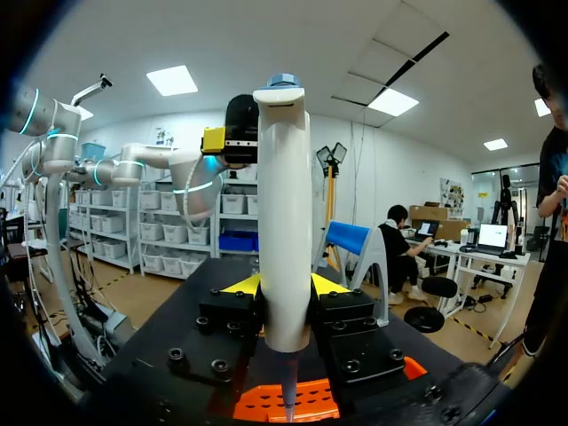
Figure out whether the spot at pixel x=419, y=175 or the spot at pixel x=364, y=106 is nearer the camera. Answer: spot at pixel x=364, y=106
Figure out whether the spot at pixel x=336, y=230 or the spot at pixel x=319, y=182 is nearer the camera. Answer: spot at pixel x=336, y=230
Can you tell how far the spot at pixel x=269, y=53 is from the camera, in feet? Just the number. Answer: 4.8
